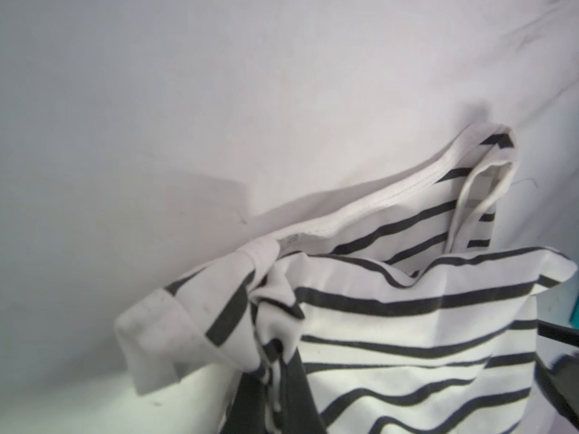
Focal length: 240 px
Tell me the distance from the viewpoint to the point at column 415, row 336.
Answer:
Around 4.4 in.
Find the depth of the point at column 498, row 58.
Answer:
Around 5.8 in.
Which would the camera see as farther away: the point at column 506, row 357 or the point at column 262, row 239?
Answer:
The point at column 506, row 357.
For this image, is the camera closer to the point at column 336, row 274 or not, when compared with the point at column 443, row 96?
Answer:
Yes.
